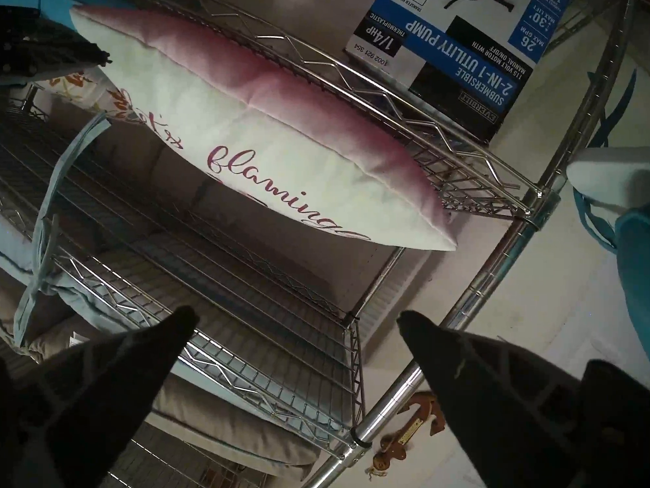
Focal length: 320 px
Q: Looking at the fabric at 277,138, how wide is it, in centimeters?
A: ~14.8 cm
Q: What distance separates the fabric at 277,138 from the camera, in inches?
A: ~12.5 in
